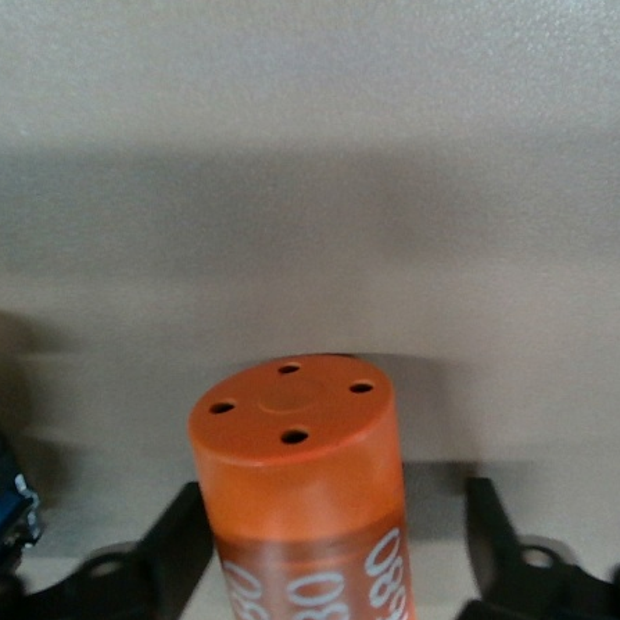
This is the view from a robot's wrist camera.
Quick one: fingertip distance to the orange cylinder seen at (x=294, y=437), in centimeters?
Around 6.5 centimeters.
